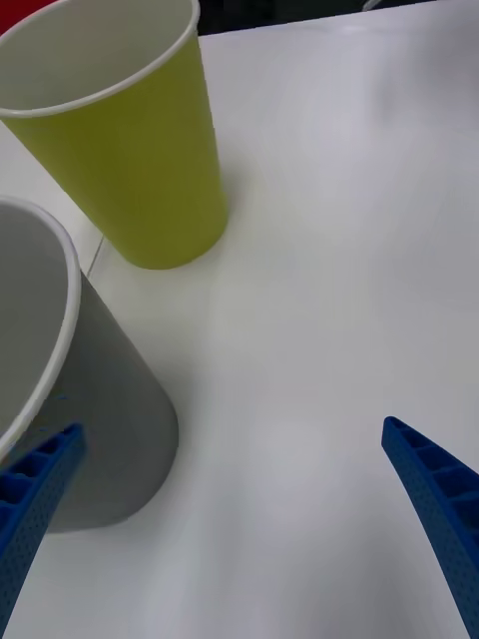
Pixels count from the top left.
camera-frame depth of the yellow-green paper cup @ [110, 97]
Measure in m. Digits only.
0.279
